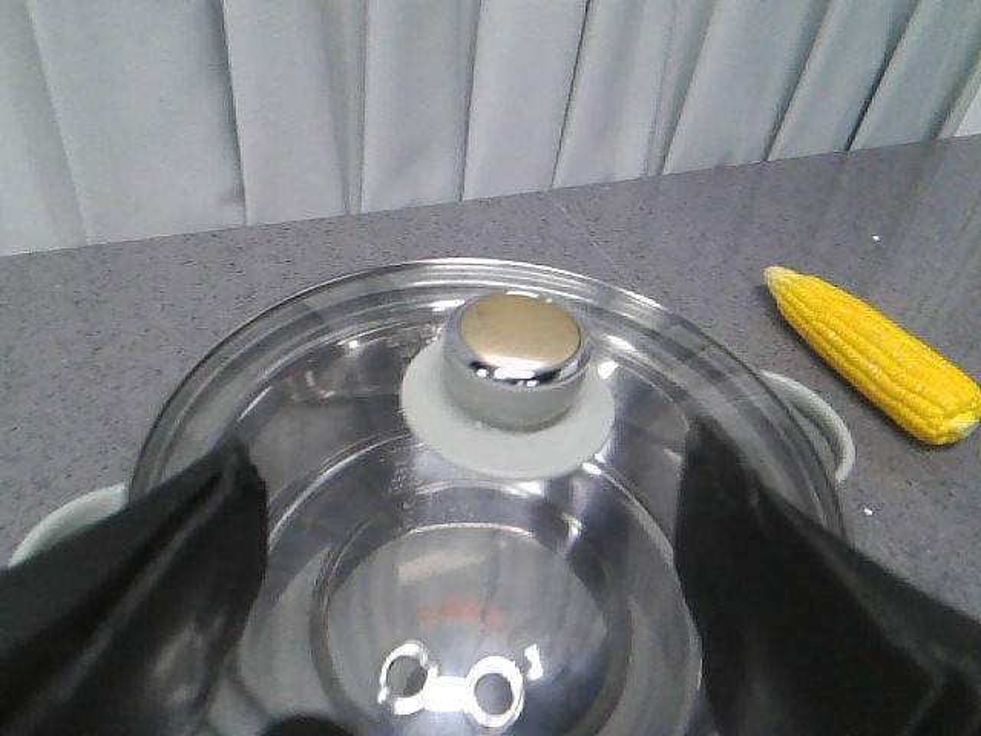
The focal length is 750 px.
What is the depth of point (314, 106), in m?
0.570
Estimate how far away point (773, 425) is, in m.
0.290
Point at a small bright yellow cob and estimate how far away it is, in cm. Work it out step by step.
Pixel: (905, 376)
Endpoints: (848, 379), (891, 321)
Size in pixels = √((891 − 848)² + (379 − 321)²) = 72 px
Actual size ≈ 4.8 cm
Depth = focal length × actual size ÷ size in pixels = 750 × 4.8 ÷ 72 = 50.0 cm
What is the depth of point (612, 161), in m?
0.733
